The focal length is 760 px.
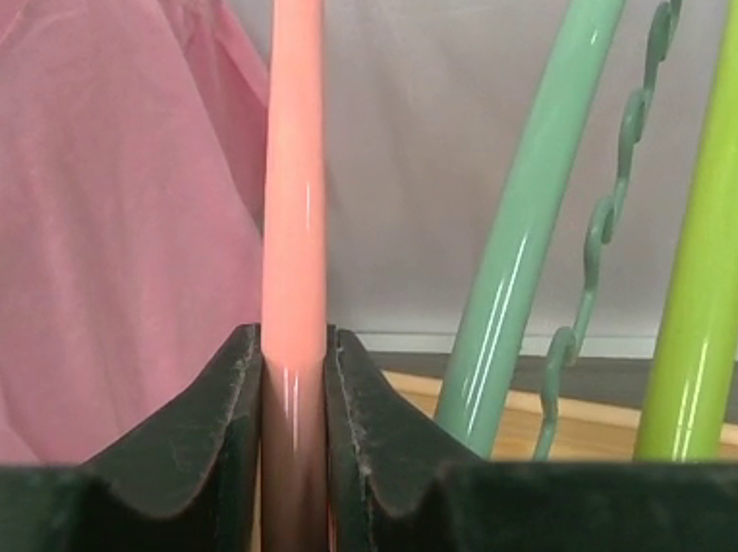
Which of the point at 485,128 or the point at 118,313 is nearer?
the point at 118,313

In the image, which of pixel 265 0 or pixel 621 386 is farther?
pixel 621 386

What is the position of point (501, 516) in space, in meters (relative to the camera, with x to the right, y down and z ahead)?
(0.006, 0.010, 0.034)

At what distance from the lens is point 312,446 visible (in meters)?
0.117

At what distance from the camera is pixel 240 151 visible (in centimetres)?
47.7

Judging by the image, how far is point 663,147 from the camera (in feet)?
1.732

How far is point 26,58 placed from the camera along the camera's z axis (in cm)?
29.8

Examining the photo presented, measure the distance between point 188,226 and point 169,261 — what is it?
0.074 feet

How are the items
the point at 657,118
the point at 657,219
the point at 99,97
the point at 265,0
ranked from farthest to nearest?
the point at 657,219
the point at 657,118
the point at 265,0
the point at 99,97

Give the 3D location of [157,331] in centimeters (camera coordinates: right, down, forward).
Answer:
(-12.0, 3.1, 42.4)

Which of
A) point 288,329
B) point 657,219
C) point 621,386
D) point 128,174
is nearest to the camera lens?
point 288,329

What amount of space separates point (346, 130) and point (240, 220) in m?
0.132

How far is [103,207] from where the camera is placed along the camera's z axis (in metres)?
0.365

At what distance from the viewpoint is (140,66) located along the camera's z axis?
1.216 ft

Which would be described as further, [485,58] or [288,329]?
[485,58]

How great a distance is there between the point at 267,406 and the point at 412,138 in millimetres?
442

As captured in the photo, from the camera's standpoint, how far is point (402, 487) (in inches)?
2.90

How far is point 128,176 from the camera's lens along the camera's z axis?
37.9 centimetres

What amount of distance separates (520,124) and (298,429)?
1.442 feet

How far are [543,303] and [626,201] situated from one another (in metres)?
0.137

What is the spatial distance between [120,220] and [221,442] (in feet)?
1.036

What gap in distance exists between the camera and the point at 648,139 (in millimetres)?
525

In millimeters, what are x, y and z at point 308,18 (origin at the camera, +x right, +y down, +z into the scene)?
(-13, -56, 163)
